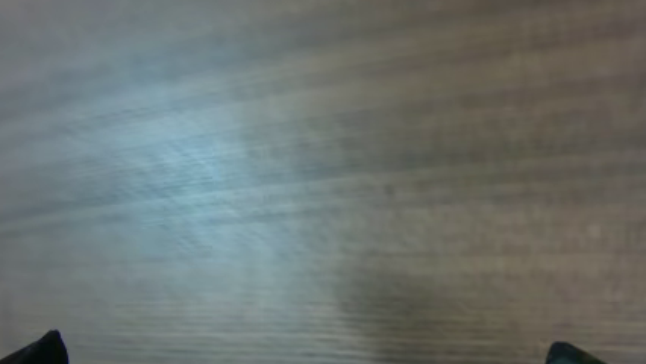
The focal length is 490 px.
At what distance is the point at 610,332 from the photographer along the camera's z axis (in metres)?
0.127

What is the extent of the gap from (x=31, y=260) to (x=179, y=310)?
0.076 metres

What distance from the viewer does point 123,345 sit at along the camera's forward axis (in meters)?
0.180

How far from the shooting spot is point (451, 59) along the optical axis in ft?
0.471

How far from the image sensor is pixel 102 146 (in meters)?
0.187

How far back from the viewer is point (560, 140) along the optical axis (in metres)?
0.133

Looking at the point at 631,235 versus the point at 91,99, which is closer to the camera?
the point at 631,235

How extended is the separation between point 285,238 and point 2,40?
160mm

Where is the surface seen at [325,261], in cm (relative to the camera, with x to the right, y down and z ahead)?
(0.1, 2.5, 15.4)

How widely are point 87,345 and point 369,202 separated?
0.125 metres

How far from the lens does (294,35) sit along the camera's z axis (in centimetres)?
16.1

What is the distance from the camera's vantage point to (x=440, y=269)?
0.142 metres

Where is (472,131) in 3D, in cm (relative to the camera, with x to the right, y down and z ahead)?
(4.2, -1.4, 14.1)

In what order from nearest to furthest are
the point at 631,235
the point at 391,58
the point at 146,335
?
the point at 631,235 < the point at 391,58 < the point at 146,335

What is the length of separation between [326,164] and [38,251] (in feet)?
0.424

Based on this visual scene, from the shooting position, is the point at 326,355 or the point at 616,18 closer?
the point at 616,18

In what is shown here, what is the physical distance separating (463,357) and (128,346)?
0.119 m

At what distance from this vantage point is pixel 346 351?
0.494ft

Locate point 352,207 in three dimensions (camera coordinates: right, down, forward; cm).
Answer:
(0.9, 0.8, 15.2)

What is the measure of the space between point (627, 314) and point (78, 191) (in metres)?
0.188

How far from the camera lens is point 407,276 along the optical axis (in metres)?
0.145

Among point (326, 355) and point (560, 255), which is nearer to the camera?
point (560, 255)

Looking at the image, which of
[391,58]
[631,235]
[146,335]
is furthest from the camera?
[146,335]
